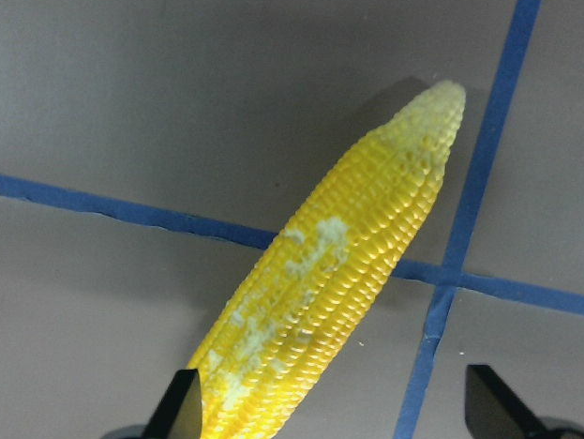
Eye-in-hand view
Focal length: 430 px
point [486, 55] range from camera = 19 cm.
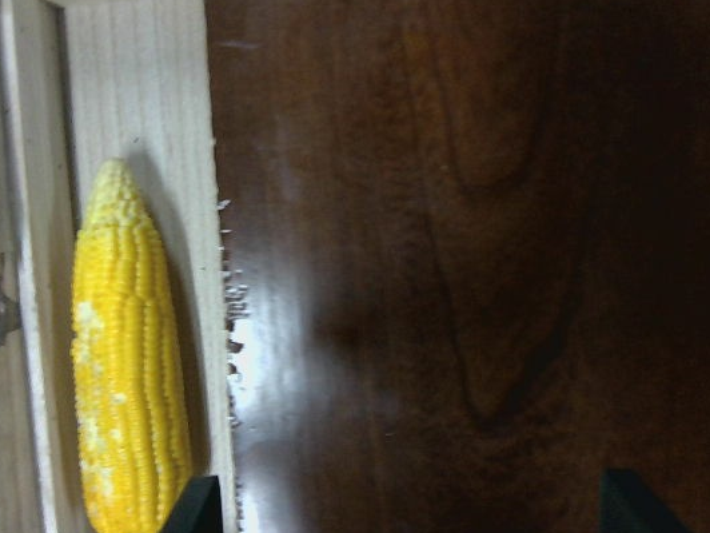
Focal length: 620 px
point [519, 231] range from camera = 23 cm.
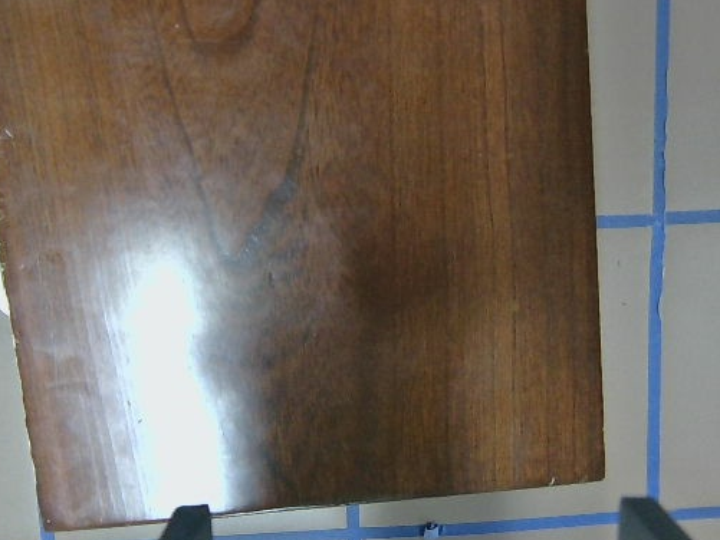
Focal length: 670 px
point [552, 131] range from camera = 29 cm.
